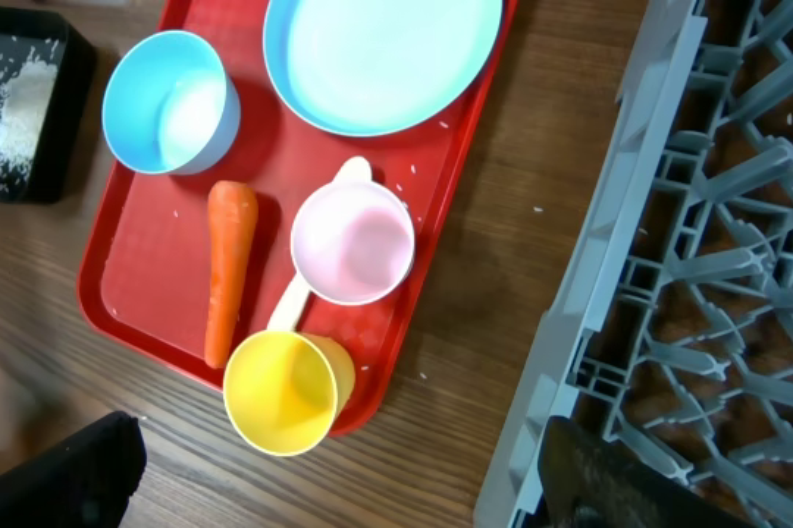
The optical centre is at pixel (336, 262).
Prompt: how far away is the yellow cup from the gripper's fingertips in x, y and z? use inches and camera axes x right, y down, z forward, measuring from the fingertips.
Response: [-1.3, 1.7, 10.1]

